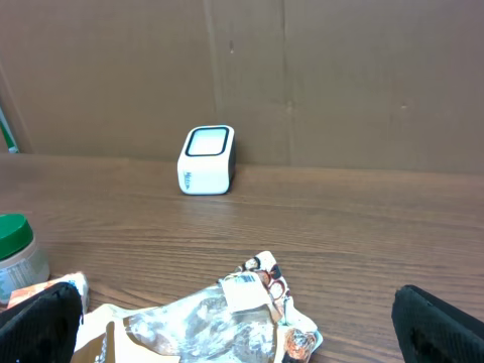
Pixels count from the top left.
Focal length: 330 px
If the image were rotated by four quarter turns, would the green-lidded jar sit on the right or left?
left
Swinging the camera right or left would put the green-lidded jar farther from the centre of view. Which is it?
right
Is there more horizontal room between the green lid and the right edge of the photo than between it and the left edge?
yes
